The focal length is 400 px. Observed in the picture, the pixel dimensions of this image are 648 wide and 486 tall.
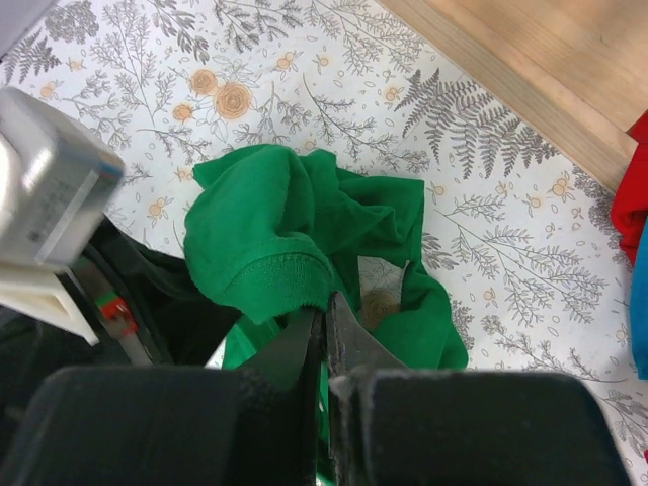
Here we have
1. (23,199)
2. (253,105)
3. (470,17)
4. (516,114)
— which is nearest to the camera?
(23,199)

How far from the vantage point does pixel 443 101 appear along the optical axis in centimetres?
38.7

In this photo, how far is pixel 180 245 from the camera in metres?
0.405

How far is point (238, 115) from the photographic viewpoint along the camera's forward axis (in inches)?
16.20

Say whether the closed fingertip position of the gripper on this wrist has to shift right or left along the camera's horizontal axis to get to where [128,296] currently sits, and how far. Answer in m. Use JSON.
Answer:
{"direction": "left", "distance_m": 0.074}

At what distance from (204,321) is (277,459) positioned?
0.596ft

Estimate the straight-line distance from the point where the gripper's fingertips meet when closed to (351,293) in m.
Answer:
0.220

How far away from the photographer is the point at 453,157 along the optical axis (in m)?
0.381

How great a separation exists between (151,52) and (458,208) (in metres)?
0.368

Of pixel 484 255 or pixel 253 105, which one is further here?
pixel 253 105

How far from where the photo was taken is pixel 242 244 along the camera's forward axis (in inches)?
5.33

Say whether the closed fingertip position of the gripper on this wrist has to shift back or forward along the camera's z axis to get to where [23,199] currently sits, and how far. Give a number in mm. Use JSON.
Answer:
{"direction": "back", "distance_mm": 44}

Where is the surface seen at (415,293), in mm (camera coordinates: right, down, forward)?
(79, 41, 355)

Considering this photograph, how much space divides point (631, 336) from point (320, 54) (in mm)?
396

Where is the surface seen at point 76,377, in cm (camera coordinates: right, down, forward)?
(-2.2, 1.1, 3.5)

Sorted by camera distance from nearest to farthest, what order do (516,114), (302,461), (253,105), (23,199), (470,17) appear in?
(302,461) < (23,199) < (470,17) < (516,114) < (253,105)

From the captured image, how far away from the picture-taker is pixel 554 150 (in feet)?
1.214

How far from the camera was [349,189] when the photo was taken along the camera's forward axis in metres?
0.345

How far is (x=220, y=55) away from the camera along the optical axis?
0.421 m

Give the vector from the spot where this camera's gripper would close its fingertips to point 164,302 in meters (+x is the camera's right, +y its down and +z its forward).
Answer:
(-0.072, 0.006, 0.028)

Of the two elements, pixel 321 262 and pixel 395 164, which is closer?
pixel 321 262

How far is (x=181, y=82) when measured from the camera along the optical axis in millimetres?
423

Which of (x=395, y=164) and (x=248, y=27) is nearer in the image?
(x=395, y=164)

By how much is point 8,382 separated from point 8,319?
2.3 centimetres

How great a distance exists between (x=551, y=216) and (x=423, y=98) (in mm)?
165

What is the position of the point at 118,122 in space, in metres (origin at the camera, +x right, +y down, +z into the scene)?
(-0.227, -0.137, 0.428)

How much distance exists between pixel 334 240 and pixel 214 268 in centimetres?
18.6
